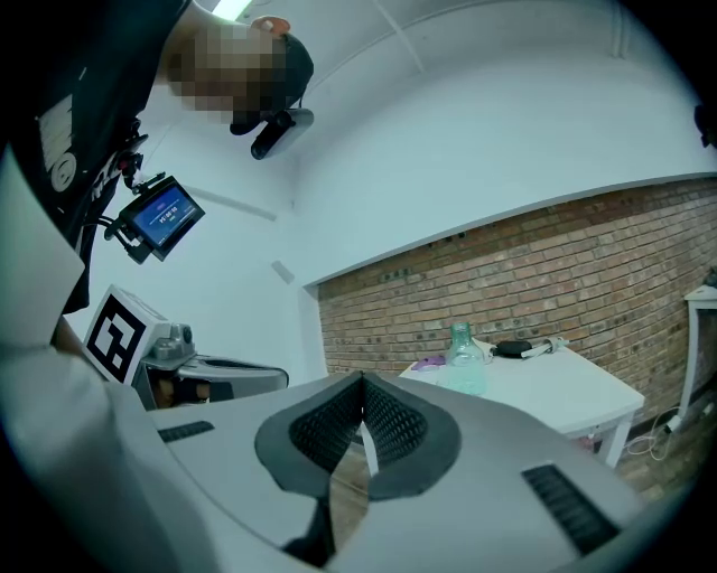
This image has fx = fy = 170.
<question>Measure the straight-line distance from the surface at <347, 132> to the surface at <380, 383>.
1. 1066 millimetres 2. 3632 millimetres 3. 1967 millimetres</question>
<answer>3.</answer>
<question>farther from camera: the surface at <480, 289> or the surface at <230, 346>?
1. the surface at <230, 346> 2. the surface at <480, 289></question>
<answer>1.</answer>
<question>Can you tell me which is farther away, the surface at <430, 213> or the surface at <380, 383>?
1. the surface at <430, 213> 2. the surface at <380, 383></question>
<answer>1.</answer>
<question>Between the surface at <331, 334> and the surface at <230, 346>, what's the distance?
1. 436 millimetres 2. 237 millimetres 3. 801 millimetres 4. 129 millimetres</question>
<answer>3.</answer>
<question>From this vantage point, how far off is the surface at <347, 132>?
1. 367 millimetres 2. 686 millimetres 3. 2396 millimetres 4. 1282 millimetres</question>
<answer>4.</answer>
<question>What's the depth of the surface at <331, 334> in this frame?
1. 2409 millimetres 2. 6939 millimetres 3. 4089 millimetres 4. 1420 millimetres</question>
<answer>4.</answer>
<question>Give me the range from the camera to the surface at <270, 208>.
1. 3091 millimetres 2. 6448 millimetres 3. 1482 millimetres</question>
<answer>3.</answer>
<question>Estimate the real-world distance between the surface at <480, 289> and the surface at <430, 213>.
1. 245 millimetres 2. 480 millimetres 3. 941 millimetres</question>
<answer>2.</answer>
